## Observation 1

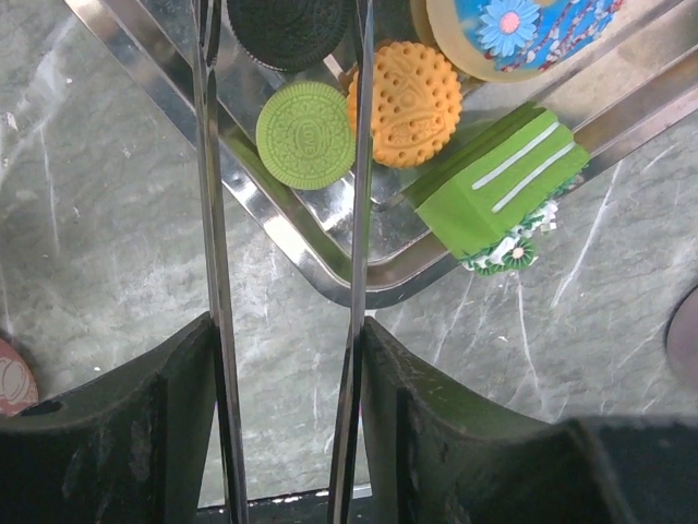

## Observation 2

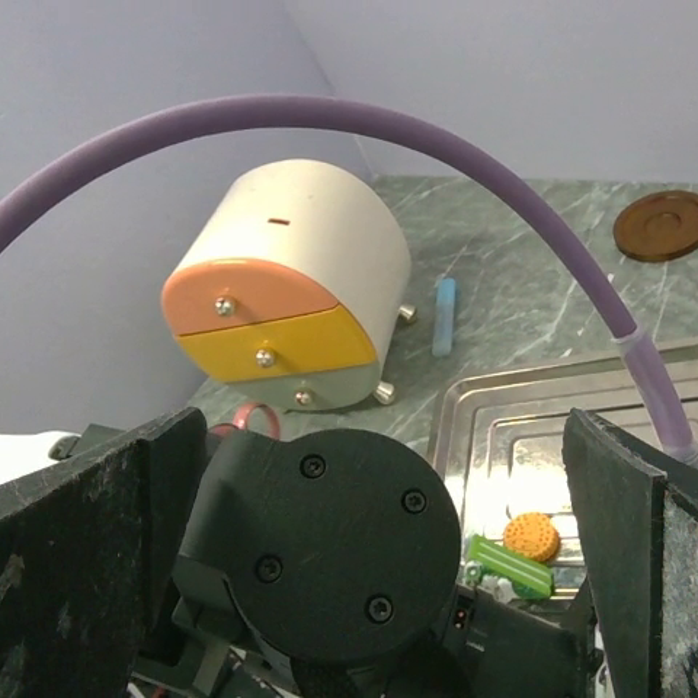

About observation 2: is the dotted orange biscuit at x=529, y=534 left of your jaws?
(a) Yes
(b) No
(b) No
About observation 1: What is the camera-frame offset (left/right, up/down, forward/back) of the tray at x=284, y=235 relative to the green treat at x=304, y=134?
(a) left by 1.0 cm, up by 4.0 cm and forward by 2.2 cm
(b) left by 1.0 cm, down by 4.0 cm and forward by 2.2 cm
(b) left by 1.0 cm, down by 4.0 cm and forward by 2.2 cm
